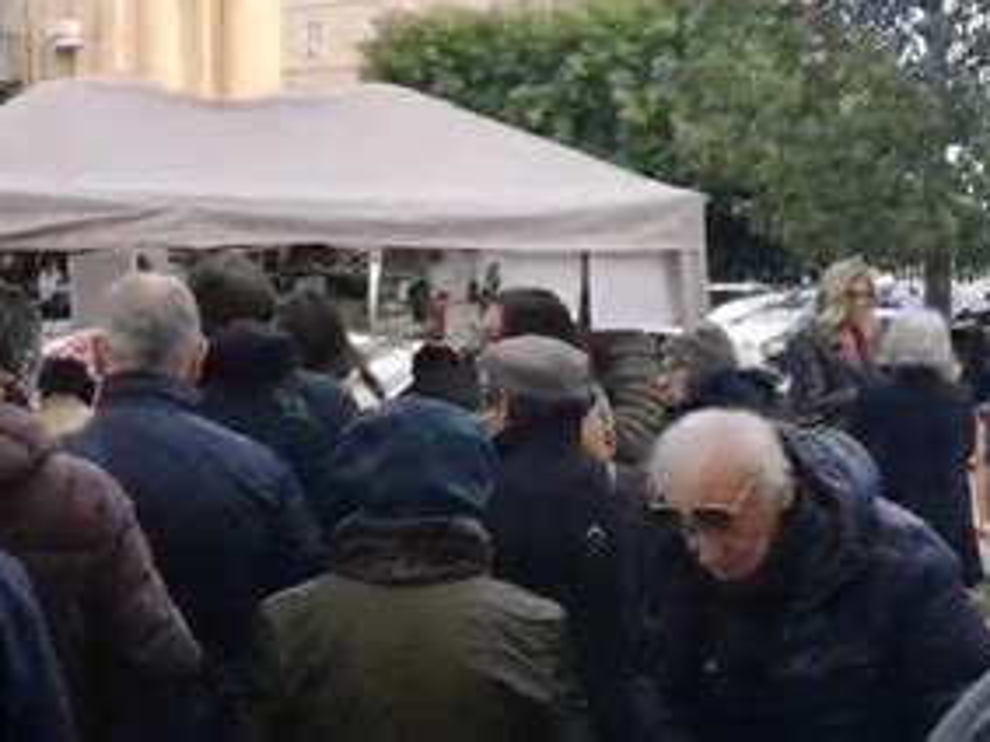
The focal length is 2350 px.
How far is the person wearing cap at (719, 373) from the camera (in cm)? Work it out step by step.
Edges: (662, 374), (775, 375)
Real size: about 31.9 cm
Apparent size = sqrt((775 - 662)^2 + (375 - 374)^2) = 113 px
Depth = focal length * real size / apparent size = 2350 * 31.9 / 113 = 663.4 cm
